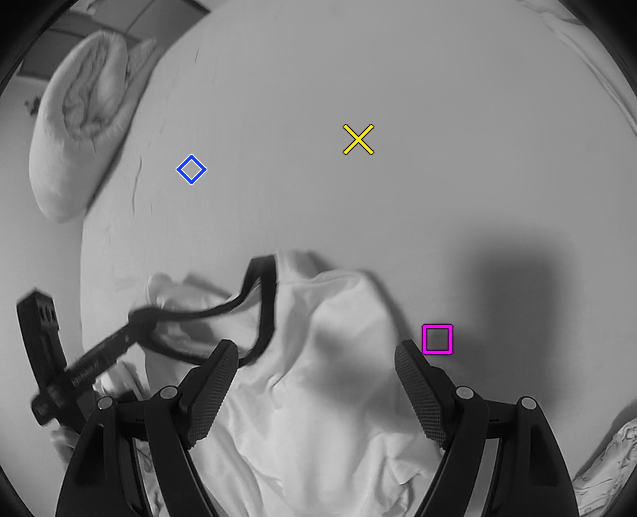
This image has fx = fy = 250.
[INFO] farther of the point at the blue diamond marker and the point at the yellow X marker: the point at the blue diamond marker
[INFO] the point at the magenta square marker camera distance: 13.5 cm
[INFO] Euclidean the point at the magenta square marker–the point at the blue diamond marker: 32.3 cm
